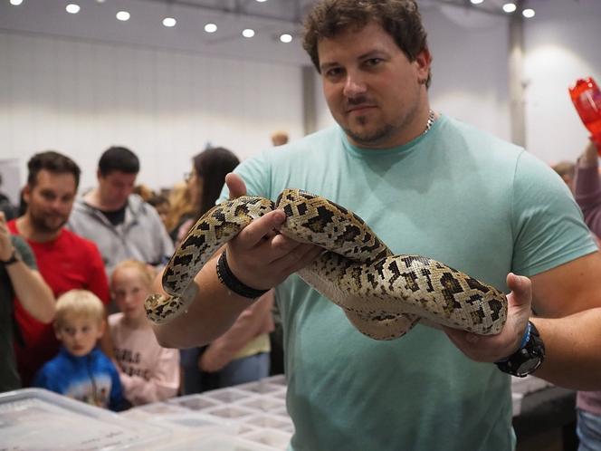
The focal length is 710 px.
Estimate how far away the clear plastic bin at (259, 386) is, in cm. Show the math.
Edge pixels: (240, 390), (285, 382)
Real size: about 19.5 cm
Size in the image = sqrt((285 - 240)^2 + (390 - 382)^2) = 46 px
Distance from the camera = focal length * real size / size in the image = 710 * 19.5 / 46 = 301.0 cm
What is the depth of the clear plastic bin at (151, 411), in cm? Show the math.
Edge pixels: (122, 414), (187, 410)
Real size: about 24.2 cm
Size in the image = sqrt((187 - 122)^2 + (414 - 410)^2) = 65 px
Distance from the camera = focal length * real size / size in the image = 710 * 24.2 / 65 = 264.3 cm
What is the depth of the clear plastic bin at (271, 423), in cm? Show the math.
Edge pixels: (245, 420), (292, 427)
Real size: about 16.6 cm
Size in the image = sqrt((292 - 245)^2 + (427 - 420)^2) = 48 px
Distance from the camera = focal length * real size / size in the image = 710 * 16.6 / 48 = 245.5 cm
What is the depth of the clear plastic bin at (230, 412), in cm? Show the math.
Edge pixels: (207, 412), (253, 413)
Real size: about 17.0 cm
Size in the image = sqrt((253 - 207)^2 + (413 - 412)^2) = 46 px
Distance from the camera = focal length * real size / size in the image = 710 * 17.0 / 46 = 262.4 cm
